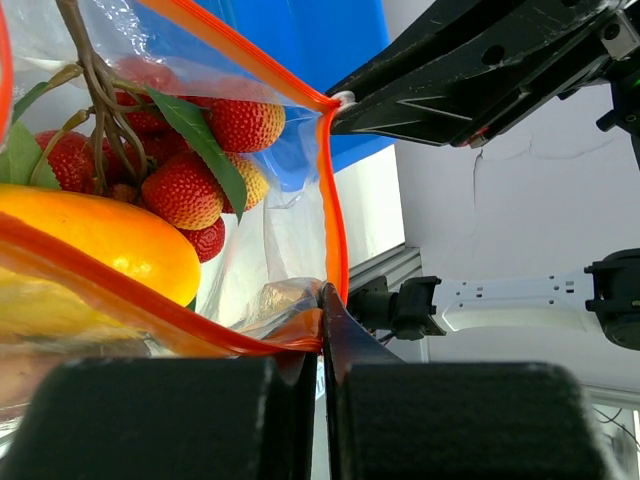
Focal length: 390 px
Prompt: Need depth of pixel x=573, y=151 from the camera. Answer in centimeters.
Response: 70.3 cm

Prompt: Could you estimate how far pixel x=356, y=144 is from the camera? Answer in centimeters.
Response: 43.4 cm

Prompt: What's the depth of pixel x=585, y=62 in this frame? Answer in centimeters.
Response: 17.8 cm

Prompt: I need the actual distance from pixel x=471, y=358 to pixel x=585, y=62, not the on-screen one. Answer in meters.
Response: 0.796 m

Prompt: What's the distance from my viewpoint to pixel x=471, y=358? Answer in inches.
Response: 34.1 in

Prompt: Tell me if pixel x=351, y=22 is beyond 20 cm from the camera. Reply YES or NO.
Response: YES

